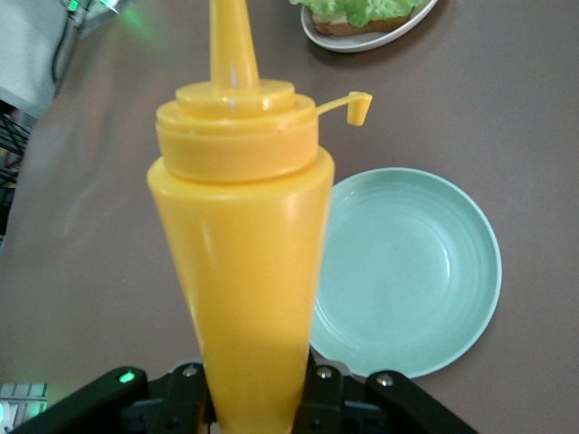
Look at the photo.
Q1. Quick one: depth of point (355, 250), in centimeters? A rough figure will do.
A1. Roughly 36 cm.

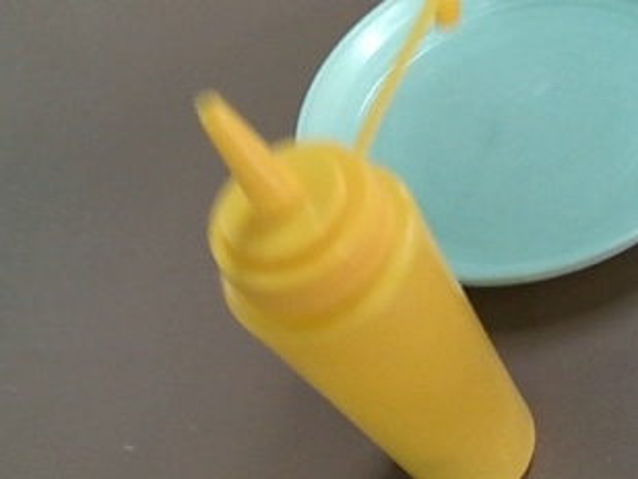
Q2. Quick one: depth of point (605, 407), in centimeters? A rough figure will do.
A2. Roughly 26 cm.

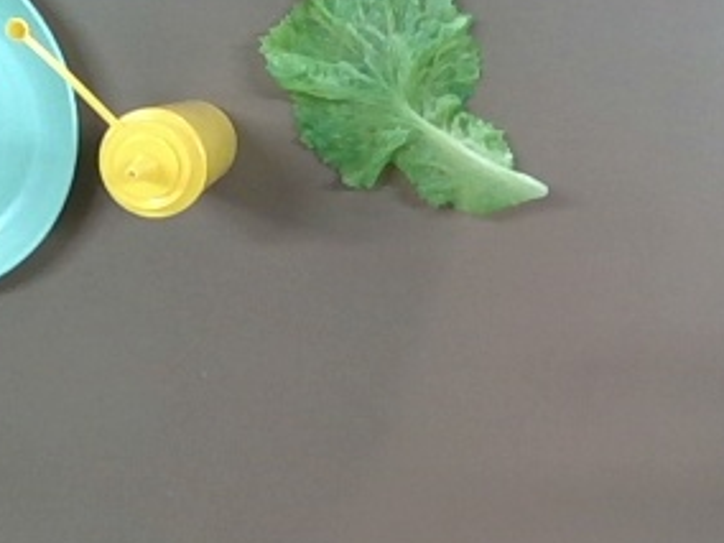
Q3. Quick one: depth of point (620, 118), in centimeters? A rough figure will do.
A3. Roughly 58 cm.

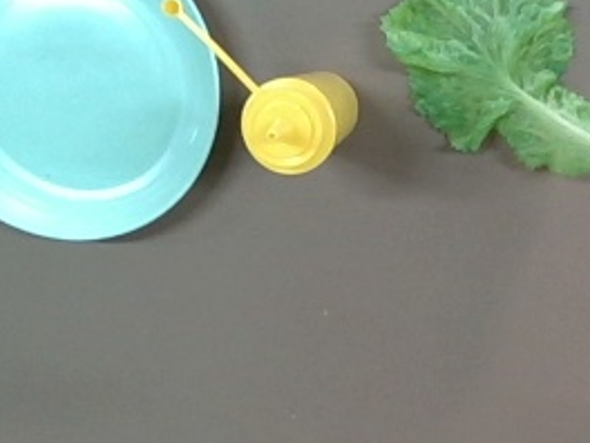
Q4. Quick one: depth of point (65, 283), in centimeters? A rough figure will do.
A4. Roughly 64 cm.

